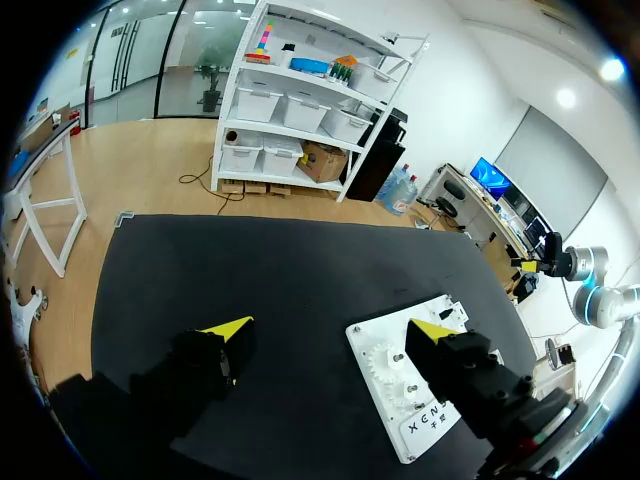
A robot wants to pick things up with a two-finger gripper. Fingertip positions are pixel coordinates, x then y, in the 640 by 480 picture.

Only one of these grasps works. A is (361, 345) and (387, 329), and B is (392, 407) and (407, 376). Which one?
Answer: B

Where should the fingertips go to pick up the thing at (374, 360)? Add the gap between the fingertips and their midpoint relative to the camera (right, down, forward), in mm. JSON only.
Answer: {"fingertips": [[381, 400], [406, 371]], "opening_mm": 65, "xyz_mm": [90, 194, 232]}

